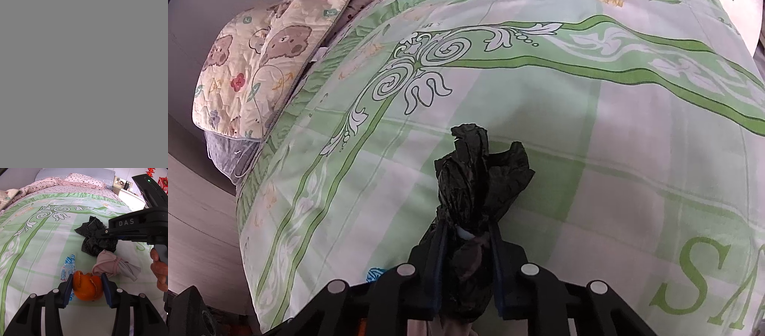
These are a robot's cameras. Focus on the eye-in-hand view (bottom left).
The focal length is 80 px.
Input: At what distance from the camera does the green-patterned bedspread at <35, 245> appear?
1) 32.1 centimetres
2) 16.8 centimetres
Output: 2
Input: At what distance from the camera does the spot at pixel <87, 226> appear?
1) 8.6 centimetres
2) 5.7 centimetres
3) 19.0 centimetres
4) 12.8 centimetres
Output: 3
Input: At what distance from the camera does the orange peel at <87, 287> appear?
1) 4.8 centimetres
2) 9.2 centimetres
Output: 2
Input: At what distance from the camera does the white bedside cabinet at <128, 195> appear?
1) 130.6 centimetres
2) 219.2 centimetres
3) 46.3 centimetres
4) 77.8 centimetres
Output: 4
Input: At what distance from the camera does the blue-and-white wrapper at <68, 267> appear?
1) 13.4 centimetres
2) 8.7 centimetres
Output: 1
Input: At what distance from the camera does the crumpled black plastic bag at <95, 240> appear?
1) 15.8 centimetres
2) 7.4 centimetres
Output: 1
